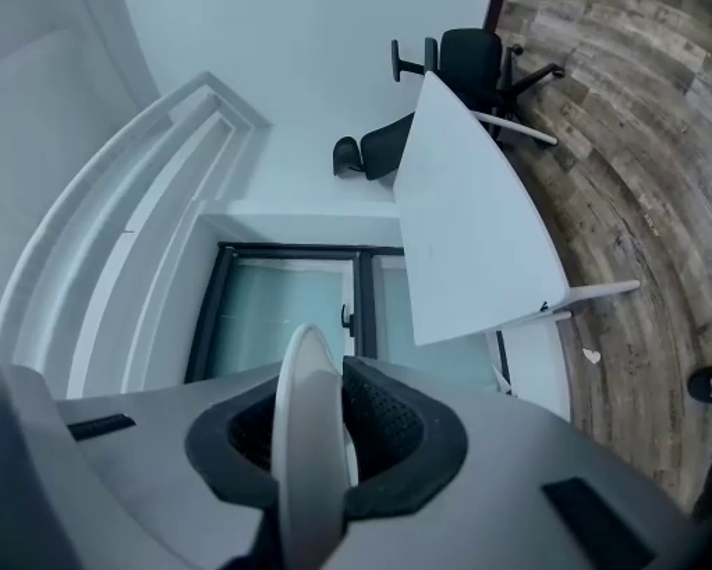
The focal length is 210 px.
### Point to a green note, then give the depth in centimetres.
no green note visible

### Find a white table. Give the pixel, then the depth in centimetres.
(471, 220), 45 centimeters

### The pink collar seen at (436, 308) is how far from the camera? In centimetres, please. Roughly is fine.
not in the image

